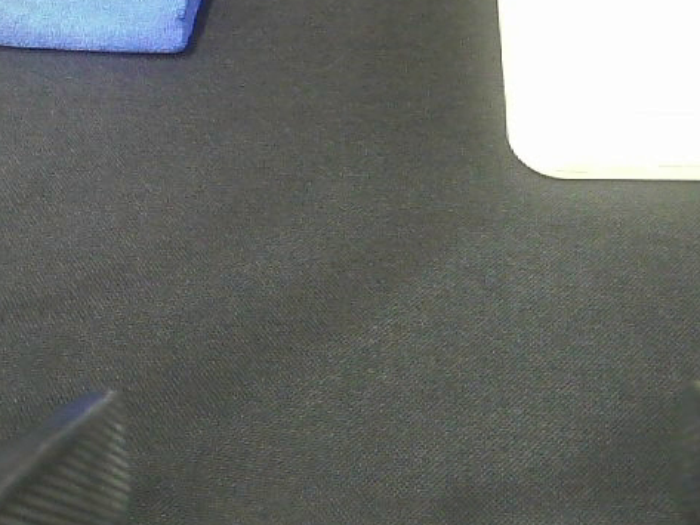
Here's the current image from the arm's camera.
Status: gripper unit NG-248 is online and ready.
What depth would a depth sensor at the camera report for the point at (x=370, y=284), in centimeters? A rough figure will do. Write numbers in words. -> Thirty-nine centimetres
From the camera's point of view, is the point at (x=18, y=237) or the point at (x=511, y=336) farther away? -> The point at (x=18, y=237)
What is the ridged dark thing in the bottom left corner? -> A gripper finger
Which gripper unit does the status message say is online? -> The gripper unit that is online is NG-248.
What is the distance between the camera and the spot at pixel (x=665, y=67), in centimeters? A rough figure will do. Write numbers in words. -> Forty-three centimetres
Is the point at (x=273, y=404) nearer the camera than the point at (x=348, y=178), or is it the reverse? -> The point at (x=273, y=404)
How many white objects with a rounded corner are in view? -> One
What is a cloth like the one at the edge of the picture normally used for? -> Wiping or drying things
